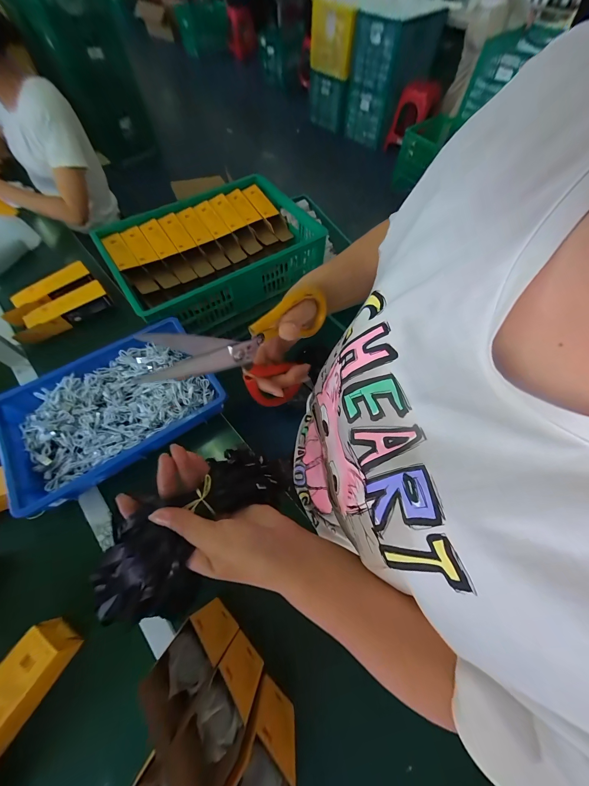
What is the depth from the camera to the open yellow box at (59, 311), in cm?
76.3
